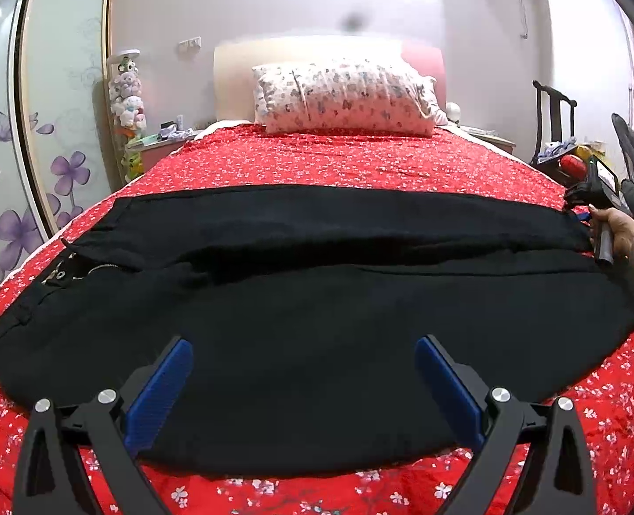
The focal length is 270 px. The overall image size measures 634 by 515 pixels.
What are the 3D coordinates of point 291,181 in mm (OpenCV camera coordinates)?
(-48, -146, 507)

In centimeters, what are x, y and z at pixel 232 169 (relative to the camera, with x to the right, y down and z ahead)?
(-20.2, -21.4, 60.9)

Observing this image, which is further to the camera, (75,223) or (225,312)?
(75,223)

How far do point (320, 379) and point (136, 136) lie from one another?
199.5 centimetres

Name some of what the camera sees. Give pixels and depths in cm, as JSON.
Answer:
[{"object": "red flowered bedspread", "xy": [350, 161], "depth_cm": 63.5}, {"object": "flowered pillow", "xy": [345, 100], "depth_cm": 89.7}]

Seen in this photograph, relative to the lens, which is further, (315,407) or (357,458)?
(315,407)

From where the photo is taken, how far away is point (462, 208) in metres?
0.35

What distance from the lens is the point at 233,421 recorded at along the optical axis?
11.8 centimetres

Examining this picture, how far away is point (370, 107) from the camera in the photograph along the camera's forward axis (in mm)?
910

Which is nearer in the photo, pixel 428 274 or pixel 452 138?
pixel 428 274

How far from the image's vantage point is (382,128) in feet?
3.14

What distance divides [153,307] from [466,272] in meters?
0.30

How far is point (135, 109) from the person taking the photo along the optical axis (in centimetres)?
133.0

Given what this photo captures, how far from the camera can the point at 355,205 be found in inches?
14.03

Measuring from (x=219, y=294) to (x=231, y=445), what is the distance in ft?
0.45

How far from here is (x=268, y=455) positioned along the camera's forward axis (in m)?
0.10

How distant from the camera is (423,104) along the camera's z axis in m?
0.91

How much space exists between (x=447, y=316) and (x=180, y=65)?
204.2 centimetres
